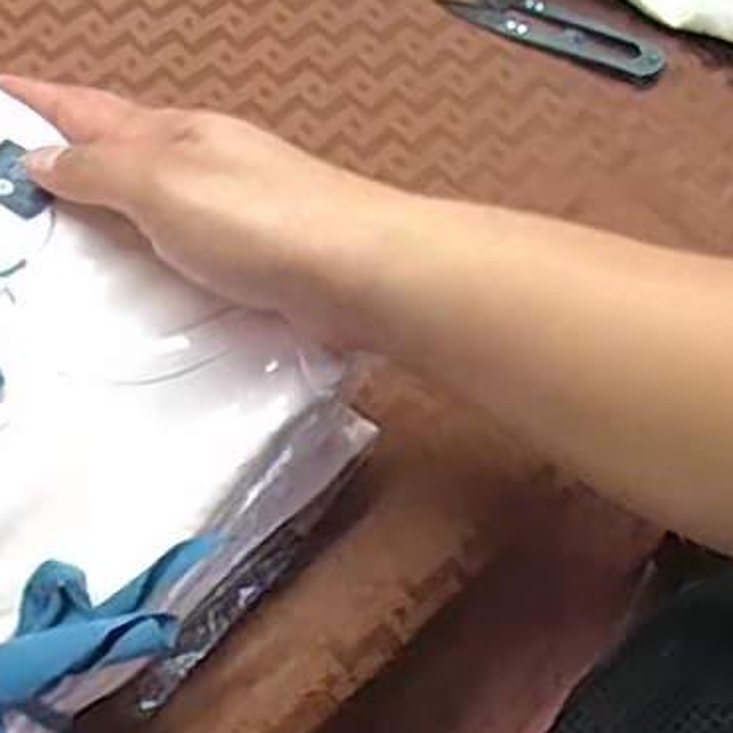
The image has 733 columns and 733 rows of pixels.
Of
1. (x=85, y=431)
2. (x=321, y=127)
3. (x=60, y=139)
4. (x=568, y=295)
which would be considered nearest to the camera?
(x=568, y=295)

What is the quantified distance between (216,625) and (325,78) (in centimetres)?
23.4

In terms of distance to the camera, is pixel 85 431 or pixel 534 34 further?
pixel 534 34

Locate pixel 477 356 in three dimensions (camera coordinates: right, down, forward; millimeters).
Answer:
(29, -3, 301)

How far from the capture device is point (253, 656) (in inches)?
14.34

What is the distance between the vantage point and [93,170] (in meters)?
0.320

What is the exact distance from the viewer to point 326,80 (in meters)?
0.472

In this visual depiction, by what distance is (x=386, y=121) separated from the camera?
0.461 m

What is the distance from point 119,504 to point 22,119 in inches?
5.05

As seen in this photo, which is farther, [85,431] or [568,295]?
[85,431]

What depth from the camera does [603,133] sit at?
44.4 centimetres

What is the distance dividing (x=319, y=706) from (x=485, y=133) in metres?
0.228

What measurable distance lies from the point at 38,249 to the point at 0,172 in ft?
0.102

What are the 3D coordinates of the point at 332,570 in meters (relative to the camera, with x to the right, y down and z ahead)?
(-0.010, 0.065, 0.374)

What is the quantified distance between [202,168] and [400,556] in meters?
0.145

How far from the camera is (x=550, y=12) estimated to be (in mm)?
476

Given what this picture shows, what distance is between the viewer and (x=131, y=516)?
32.1 cm

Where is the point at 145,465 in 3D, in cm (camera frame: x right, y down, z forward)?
(-6.1, 2.7, 32.4)

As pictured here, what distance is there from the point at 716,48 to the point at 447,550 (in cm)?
24.0

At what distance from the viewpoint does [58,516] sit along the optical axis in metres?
0.319

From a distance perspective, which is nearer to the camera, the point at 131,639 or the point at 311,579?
the point at 131,639

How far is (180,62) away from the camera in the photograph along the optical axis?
0.482 metres

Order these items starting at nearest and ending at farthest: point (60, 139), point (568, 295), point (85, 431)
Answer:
point (568, 295)
point (85, 431)
point (60, 139)
